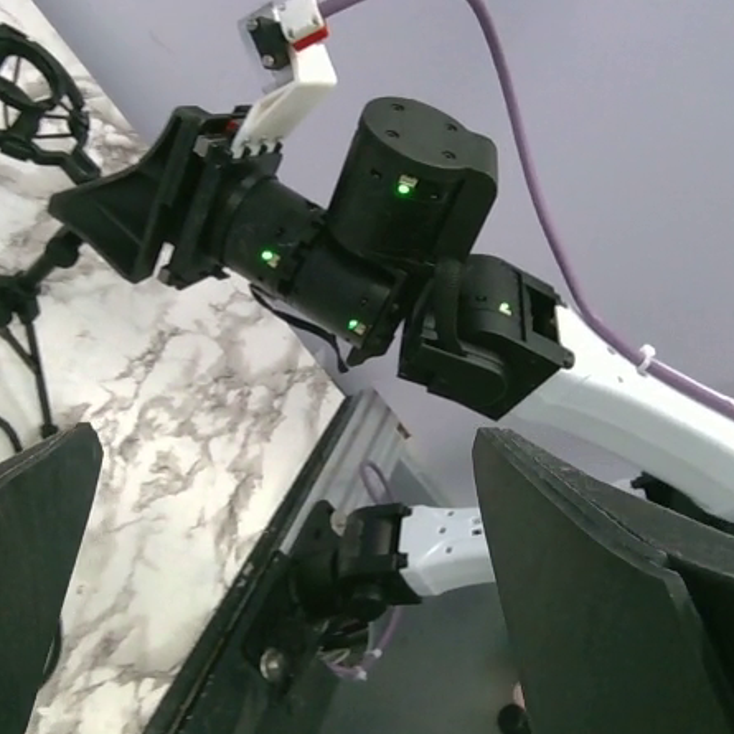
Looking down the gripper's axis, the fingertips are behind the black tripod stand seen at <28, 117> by 29 cm.
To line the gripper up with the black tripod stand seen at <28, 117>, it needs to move 17 cm to the left.
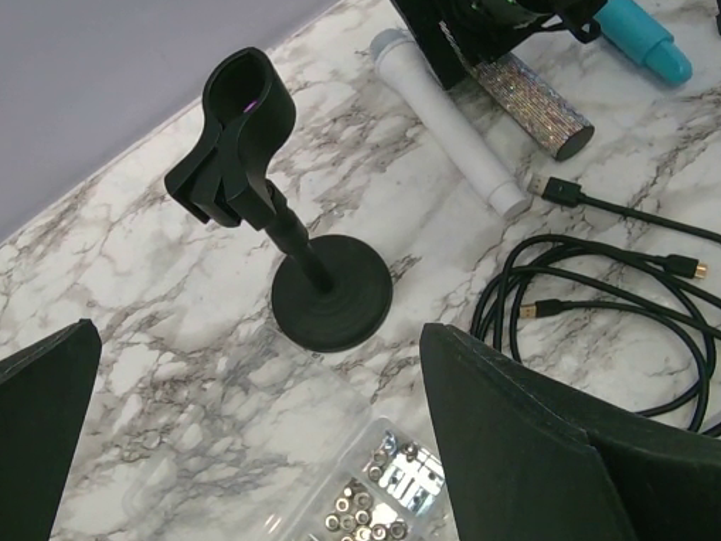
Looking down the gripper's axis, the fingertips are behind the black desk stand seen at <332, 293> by 21 cm.
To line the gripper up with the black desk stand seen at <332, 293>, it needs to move 5 cm to the right.
